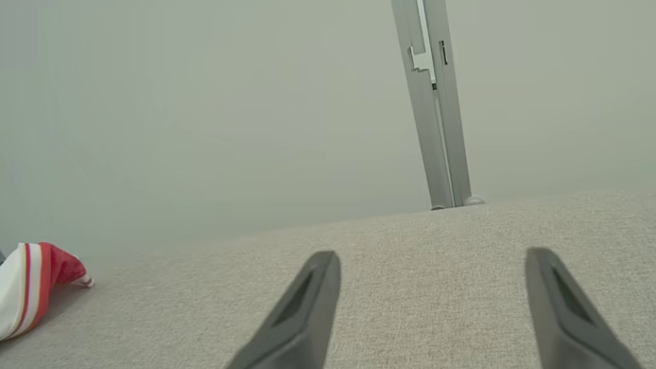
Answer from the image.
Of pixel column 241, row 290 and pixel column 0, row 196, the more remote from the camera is pixel column 0, row 196.
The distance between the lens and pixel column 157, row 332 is 383 millimetres.
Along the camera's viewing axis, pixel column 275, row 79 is 734 millimetres out.
